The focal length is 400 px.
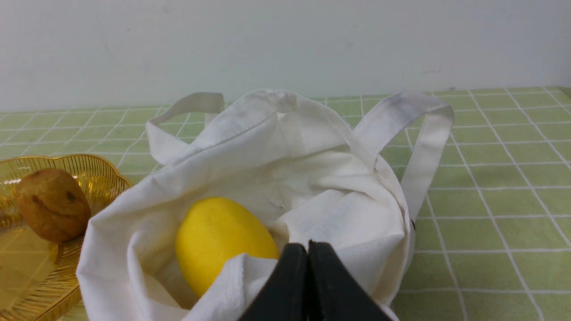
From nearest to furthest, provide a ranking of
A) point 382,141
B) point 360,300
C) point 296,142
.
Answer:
point 360,300 → point 382,141 → point 296,142

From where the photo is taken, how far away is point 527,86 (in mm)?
591

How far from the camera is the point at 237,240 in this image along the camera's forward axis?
269 mm

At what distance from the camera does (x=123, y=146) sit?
0.516 metres

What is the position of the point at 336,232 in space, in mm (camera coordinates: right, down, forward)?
(38, 50, 297)

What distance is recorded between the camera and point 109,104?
2.120 ft

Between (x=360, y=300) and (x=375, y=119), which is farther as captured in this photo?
(x=375, y=119)

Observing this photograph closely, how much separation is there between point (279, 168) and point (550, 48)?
44.1 centimetres

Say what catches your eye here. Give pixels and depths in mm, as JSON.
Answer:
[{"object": "bag", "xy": [424, 147], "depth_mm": 384}]

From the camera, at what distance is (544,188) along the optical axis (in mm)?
398

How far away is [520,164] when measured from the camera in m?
0.435

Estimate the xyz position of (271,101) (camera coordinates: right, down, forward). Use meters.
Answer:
(-0.011, -0.051, 0.328)

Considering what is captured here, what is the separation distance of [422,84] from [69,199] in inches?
19.12

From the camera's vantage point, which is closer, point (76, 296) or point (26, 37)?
point (76, 296)

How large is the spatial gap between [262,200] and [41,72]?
0.467 metres

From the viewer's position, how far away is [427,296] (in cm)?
11.3

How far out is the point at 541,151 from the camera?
0.451 m

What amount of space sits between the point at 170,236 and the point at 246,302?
101 mm
